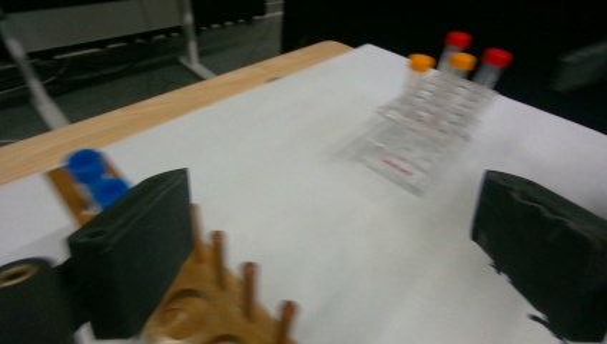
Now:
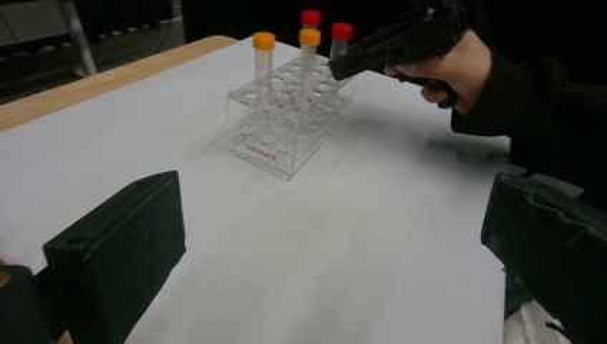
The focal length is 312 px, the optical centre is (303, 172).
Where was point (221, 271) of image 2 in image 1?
[366, 275]
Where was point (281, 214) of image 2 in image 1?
[415, 229]
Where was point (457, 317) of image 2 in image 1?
out of view
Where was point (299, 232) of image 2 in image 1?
[435, 251]
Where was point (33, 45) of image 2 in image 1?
[149, 33]
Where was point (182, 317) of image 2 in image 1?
[338, 311]
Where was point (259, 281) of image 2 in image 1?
[403, 291]
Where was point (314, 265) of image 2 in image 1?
[453, 286]
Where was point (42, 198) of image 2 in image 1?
[210, 182]
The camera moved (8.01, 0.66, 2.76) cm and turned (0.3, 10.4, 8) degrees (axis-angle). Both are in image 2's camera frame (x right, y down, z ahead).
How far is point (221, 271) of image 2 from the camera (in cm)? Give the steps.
Same point in image 1: (366, 275)
Lens distortion: small
With the camera's turn undone = (366, 275) rotated by (-0.3, -10.4, -8) degrees = (322, 269)
Shift in x = 322 − 221 = 101 px
Pixels from centre = 322 − 303 = 19 px
Depth = (focal length × move right − pixels from centre × move ahead) / shift = (312 × 8.01 − 19 × 2.76) / 101 = (2499.12 − 52.44) / 101 = 2446.68 / 101 = 24.2 cm
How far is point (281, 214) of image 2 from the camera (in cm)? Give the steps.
Same point in image 1: (415, 229)
Lens distortion: small
With the camera's turn undone = (415, 229) rotated by (-0.3, -10.4, -8) degrees = (361, 216)
Shift in x = 361 − 281 = 80 px
Pixels from centre = 361 − 303 = 58 px
Depth = (focal length × move right − pixels from centre × move ahead) / shift = (312 × 8.01 − 58 × 2.76) / 80 = (2499.12 − 160.08) / 80 = 2339.04 / 80 = 29.2 cm
